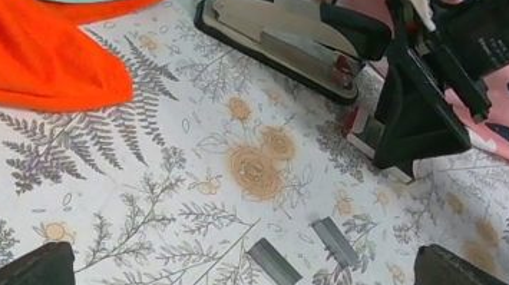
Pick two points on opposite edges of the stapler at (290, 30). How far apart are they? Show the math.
Physical span ≈ 5.9 cm
Opposite edges: (272, 67), (306, 0)
Span in the image = √((306 - 272)² + (67 - 0)²) = 75 px
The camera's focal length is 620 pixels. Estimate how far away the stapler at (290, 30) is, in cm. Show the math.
Distance = focal length · physical span / span in the image = 620 · 5.9 / 75 = 48.8 cm
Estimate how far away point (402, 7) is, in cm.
44.3
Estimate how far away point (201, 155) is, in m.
0.41
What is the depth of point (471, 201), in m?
0.56
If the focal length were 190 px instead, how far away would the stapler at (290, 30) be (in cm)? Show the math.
Distance = focal length · physical span / span in the image = 190 · 5.9 / 75 = 14.9 cm
